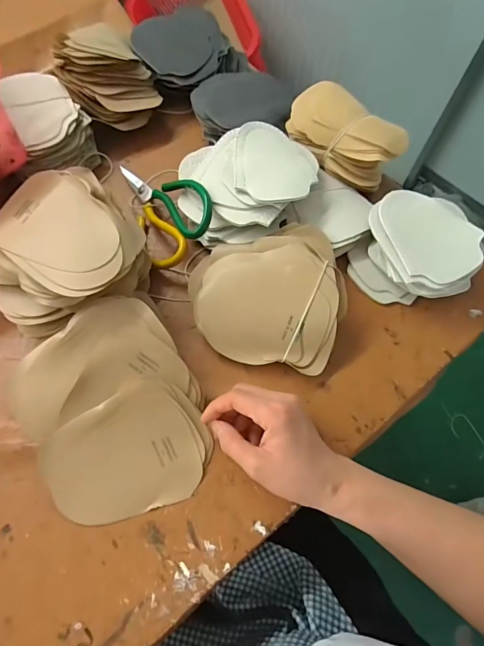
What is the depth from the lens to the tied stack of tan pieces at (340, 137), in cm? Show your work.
Opposite edges: (294, 99), (387, 162)
Real span across the line of sight ≈ 14.2 cm
Apparent span = √((387 - 294)² + (162 - 99)²) = 112 px
Focal length ≈ 380 px
Depth = focal length × real span / apparent span = 380 × 14.2 / 112 = 48.2 cm
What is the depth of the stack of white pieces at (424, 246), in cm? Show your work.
Opposite edges: (347, 253), (483, 254)
Real span across the line of sight ≈ 16.2 cm
Apparent span = √((483 - 347)² + (254 - 253)²) = 136 px
Depth = focal length × real span / apparent span = 380 × 16.2 / 136 = 45.3 cm
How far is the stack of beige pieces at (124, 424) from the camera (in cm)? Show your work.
Opposite edges: (78, 311), (164, 507)
Real span across the line of sight ≈ 20.4 cm
Apparent span = √((164 - 78)² + (507 - 311)²) = 214 px
Depth = focal length × real span / apparent span = 380 × 20.4 / 214 = 36.2 cm
